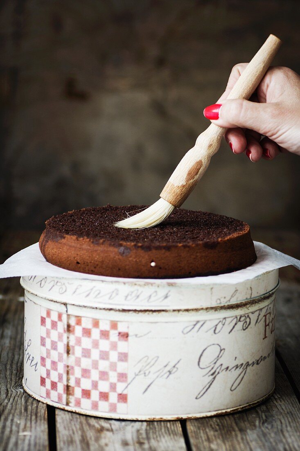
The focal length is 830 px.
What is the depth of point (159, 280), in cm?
67.7
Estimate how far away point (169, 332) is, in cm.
68.1
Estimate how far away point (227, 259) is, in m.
0.705
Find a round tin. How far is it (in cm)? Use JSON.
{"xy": [148, 345], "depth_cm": 68.1}
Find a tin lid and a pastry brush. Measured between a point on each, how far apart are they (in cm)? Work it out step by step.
Tin lid: pixel (148, 292), depth: about 67.5 cm
Pastry brush: pixel (202, 148), depth: about 74.2 cm
Offset in the image plane: about 13.3 cm
Depth offset = 74.2 - 67.5 = 6.7 cm
Total distance = sqrt(offset in the image plane^2 + depth offset^2) = sqrt(13.3^2 + 6.7^2) = 14.9 cm
